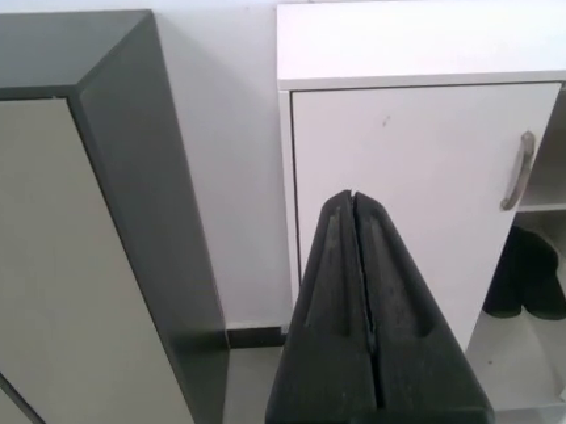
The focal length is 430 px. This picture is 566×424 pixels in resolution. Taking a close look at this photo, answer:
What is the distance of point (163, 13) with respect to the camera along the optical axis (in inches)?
24.11

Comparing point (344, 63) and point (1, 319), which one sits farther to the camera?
point (1, 319)

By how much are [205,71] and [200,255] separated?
1.087 ft

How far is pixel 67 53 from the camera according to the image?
463 millimetres

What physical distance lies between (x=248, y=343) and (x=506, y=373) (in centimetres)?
58.9

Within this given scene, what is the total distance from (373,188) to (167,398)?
0.498 meters

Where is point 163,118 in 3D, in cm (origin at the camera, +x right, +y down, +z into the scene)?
(-16.9, -13.3, 63.1)

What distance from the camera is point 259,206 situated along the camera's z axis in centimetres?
81.6

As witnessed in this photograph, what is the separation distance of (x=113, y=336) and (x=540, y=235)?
0.761 metres

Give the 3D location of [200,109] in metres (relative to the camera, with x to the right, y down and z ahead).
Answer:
(-0.129, -0.161, 0.695)

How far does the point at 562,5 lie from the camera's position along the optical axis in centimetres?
55.6

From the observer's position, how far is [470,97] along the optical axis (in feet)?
1.291

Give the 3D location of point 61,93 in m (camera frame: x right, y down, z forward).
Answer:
(-0.193, -0.103, 0.392)

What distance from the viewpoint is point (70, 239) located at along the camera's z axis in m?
0.490

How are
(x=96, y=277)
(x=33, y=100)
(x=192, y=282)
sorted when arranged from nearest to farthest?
(x=33, y=100)
(x=96, y=277)
(x=192, y=282)

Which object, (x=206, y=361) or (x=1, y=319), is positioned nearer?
(x=1, y=319)

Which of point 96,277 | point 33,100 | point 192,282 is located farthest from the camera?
point 192,282

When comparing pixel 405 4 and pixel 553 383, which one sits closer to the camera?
pixel 405 4

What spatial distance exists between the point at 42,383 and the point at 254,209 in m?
0.433

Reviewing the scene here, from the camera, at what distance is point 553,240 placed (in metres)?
0.780

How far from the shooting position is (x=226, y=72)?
0.661m

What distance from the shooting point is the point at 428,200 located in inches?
18.19

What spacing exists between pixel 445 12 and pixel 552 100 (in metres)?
0.211
